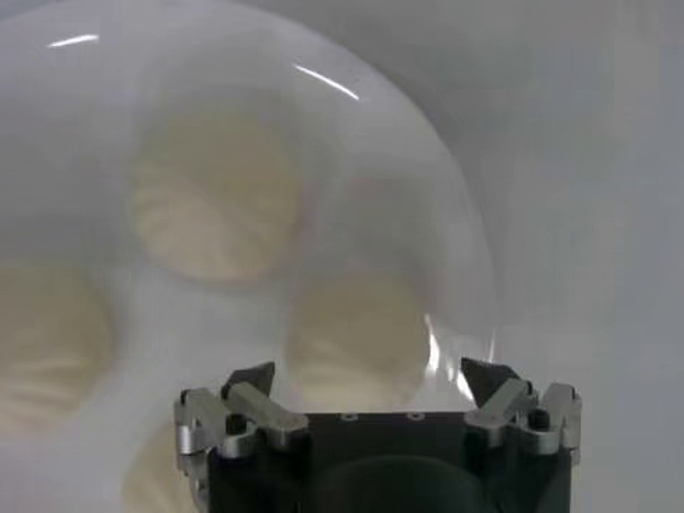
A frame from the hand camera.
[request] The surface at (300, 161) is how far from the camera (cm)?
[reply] About 23.4 centimeters.
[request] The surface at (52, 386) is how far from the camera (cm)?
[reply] About 22.0 centimeters.
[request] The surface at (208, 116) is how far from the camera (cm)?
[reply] About 22.0 centimeters.
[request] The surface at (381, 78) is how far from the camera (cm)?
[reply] About 23.6 centimeters.
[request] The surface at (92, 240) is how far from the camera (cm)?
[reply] About 21.8 centimeters.
